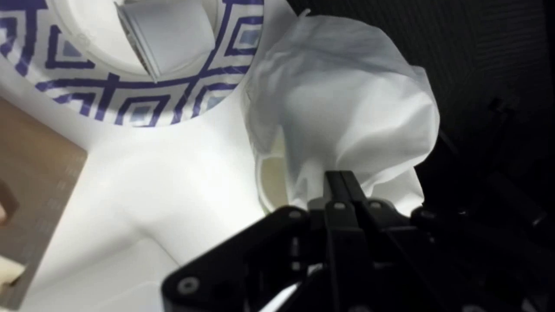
Checking: how far is the spot at (417, 14) from my camera right now? Round it. Approximately 114 cm
How much distance separates the camera from the spot at (211, 99)? Round it. Approximately 21 cm
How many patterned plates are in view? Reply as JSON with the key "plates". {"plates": 1}
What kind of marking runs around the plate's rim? The rim has a geometric pattern of nested angular shapes in purple-blue on white.
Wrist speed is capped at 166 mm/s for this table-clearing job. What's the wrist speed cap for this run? The wrist speed cap is 166 mm/s.
How far is the napkin @ (347, 95) from where the picture was taken? Round it. Approximately 16 cm
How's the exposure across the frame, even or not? It's uneven, with the white surface blown out in places and the right side very dark.
Quick one: depth of the small cup @ (177, 37)? Round it. Approximately 19 cm
